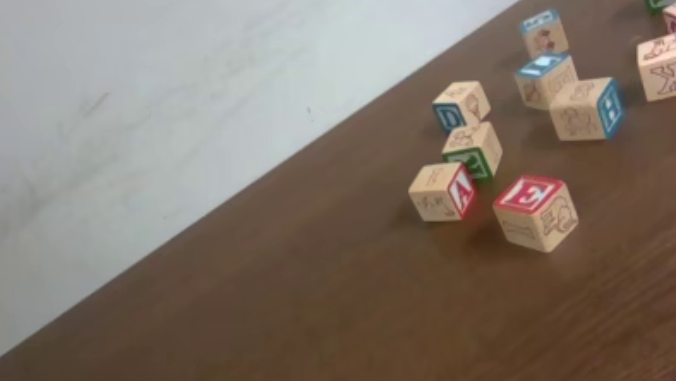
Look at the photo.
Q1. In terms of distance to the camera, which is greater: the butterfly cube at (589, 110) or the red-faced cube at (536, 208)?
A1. the butterfly cube

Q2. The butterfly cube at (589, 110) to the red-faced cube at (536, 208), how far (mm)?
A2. ~101 mm

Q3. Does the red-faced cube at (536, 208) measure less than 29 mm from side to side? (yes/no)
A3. no

